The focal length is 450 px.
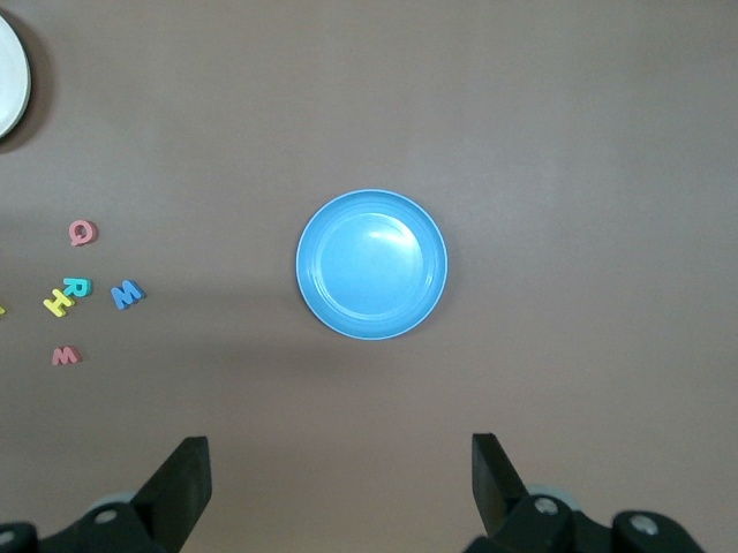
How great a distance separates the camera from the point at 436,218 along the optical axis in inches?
23.55

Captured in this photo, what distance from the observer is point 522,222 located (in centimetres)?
59.4

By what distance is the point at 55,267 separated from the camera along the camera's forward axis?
24.58 inches

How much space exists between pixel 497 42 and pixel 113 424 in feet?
2.465

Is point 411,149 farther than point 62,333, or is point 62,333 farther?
point 62,333

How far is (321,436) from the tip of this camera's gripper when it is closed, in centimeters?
49.8

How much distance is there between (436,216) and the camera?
59.8cm

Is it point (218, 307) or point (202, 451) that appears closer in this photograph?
point (202, 451)

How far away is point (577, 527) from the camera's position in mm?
99

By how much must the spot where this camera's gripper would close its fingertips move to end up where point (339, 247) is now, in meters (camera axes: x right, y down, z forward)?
(-0.032, -0.102, 0.439)

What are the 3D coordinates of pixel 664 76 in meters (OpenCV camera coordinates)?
(0.379, -0.261, 0.571)

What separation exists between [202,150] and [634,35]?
58.6 cm

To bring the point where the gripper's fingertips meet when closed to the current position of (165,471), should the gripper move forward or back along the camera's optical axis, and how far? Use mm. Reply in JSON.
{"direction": "back", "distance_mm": 40}

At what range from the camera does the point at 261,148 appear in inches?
23.60

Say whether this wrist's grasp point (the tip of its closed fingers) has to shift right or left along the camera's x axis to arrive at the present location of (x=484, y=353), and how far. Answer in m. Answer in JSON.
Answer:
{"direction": "right", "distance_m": 0.166}

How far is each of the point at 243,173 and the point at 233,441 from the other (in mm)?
379

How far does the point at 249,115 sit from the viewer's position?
59.6 cm

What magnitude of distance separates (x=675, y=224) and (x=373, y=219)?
0.401 m

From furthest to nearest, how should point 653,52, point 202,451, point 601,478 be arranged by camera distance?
point 601,478, point 653,52, point 202,451

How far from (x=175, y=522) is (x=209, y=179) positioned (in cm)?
55.0

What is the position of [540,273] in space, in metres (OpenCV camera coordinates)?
(0.227, -0.006, 0.599)

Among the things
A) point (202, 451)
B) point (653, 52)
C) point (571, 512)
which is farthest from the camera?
point (653, 52)

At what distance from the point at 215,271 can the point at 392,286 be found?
0.246 m

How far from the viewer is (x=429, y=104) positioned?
0.586 m

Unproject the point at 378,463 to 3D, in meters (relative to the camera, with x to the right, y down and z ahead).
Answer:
(0.011, 0.263, 0.631)

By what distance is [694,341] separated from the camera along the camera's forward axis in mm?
598

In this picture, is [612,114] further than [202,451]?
Yes
